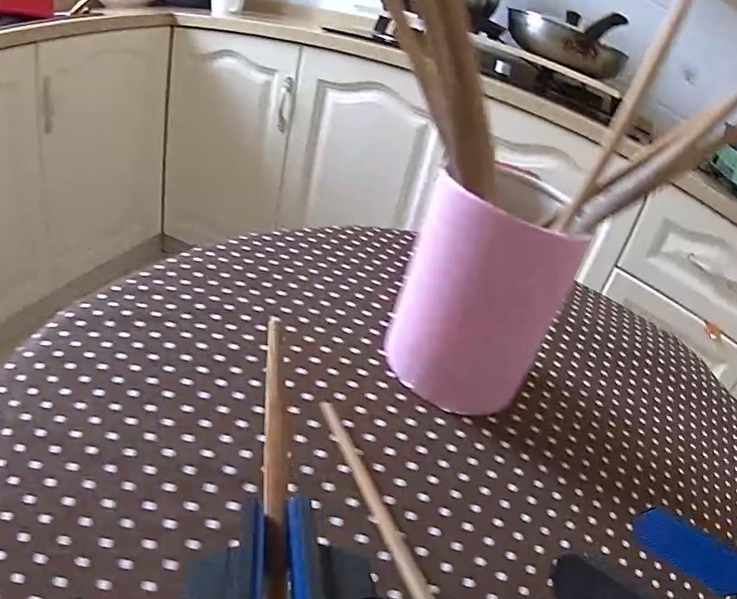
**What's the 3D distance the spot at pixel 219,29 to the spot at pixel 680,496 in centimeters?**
About 147.2 cm.

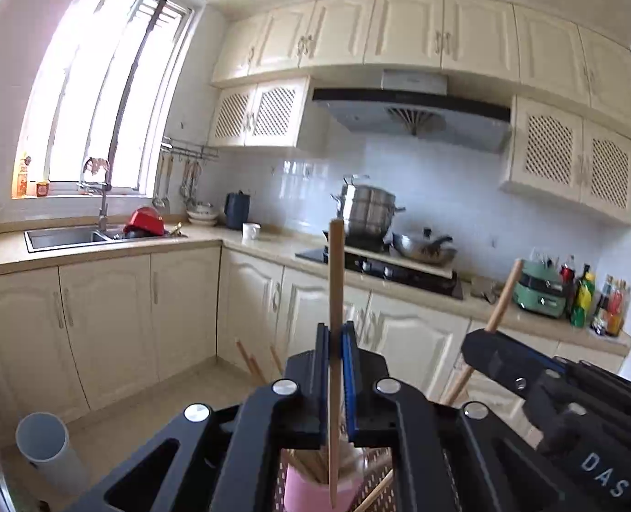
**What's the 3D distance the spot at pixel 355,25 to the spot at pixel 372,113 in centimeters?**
About 57.7 cm.

